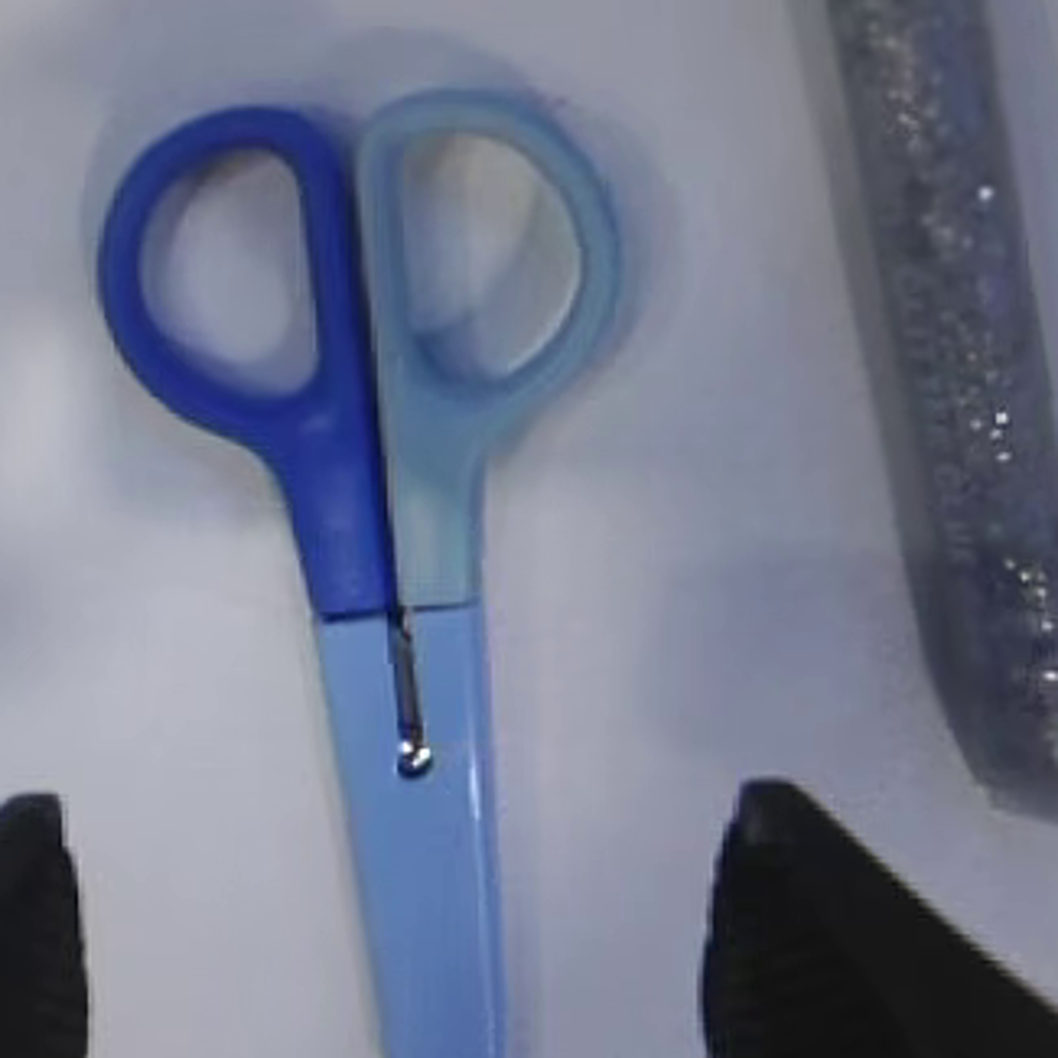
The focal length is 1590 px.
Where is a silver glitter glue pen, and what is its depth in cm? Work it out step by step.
Position in the image: (958, 301)
Edges: (865, 316), (1035, 287)
Apparent size = √((1035 - 865)² + (316 - 287)²) = 172 px
True size ≈ 1.7 cm
Depth = focal length · true size / apparent size = 1590 · 1.7 / 172 = 15.7 cm
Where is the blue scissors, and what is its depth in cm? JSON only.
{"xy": [382, 561], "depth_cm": 17.3}
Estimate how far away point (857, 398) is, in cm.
17.5
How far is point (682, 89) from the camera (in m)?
0.16
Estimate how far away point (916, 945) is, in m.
0.09
